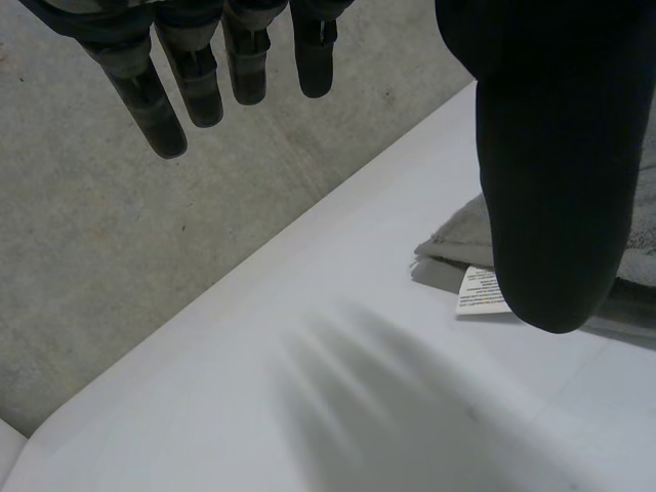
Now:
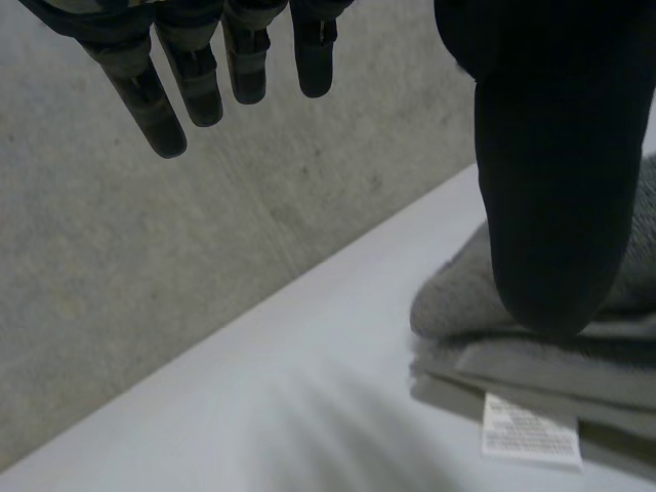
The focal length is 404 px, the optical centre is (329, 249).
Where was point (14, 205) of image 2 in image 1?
[38, 148]
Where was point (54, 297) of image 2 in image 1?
[91, 236]
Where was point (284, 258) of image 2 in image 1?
[304, 182]
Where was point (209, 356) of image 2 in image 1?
[245, 278]
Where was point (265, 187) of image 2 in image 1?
[279, 110]
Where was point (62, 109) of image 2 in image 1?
[65, 43]
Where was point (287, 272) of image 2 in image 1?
[308, 195]
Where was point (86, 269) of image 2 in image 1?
[116, 206]
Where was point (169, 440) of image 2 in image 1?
[223, 349]
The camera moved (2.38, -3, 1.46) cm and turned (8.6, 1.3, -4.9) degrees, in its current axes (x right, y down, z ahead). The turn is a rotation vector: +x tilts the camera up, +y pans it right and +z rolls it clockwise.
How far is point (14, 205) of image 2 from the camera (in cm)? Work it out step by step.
Match in image 1: (38, 148)
Lens distortion: small
Without the rotation = (38, 148) rotated by (-8.6, -1.3, 4.9) degrees = (40, 185)
Shift in x = 40 - 14 = 26 px
Pixels from centre = 40 - 329 = -289 px
Depth = (focal length × move right - pixels from centre × move ahead) / shift = (404 × 2.38 - (-289) × 1.46) / 26 = (961.52 - (-421.94)) / 26 = 1383.46 / 26 = 53.2 cm
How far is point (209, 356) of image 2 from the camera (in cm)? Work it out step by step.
Match in image 1: (245, 278)
Lens distortion: small
Without the rotation = (245, 278) rotated by (-8.6, -1.3, 4.9) degrees = (229, 332)
Shift in y = 332 - 356 = -24 px
Pixels from centre = 332 - 249 = 83 px
Depth = (focal length × move down - pixels from centre × move ahead) / shift = (404 × (-3) - 83 × 1.46) / (-24) = (-1212 - 121.18) / (-24) = -1333.18 / (-24) = 55.5 cm
